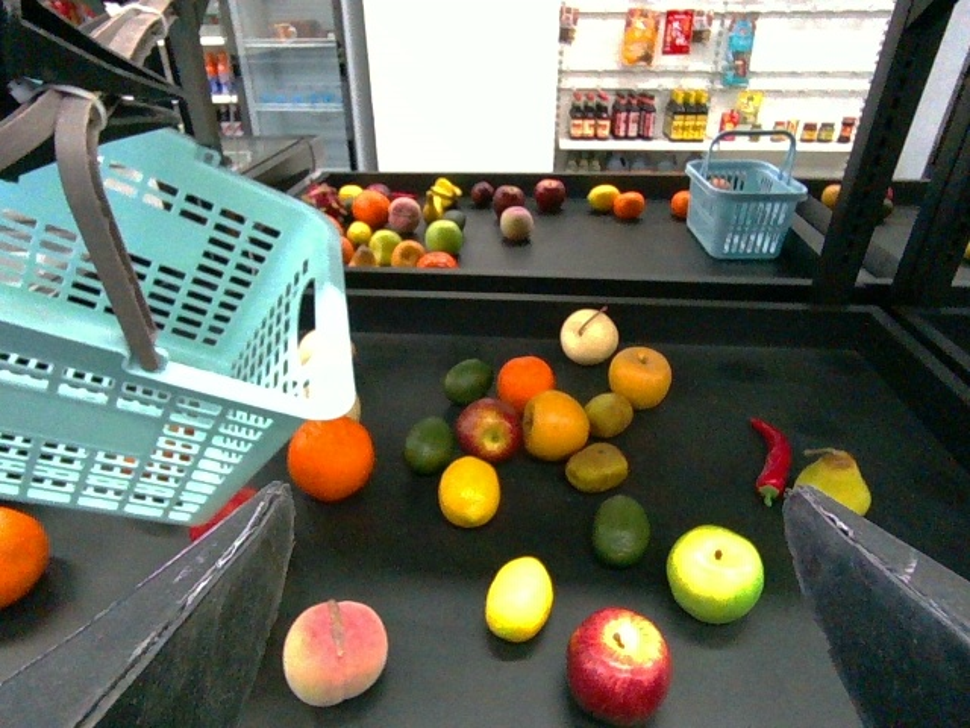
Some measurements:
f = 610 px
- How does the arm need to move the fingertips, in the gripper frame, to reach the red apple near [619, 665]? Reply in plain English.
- 0.093 m right, 0.352 m down and 0.207 m forward.
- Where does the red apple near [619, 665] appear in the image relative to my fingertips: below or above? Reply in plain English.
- In the image, the red apple near [619, 665] is below the fingertips.
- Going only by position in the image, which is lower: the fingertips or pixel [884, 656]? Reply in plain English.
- Pixel [884, 656] is lower in the image.
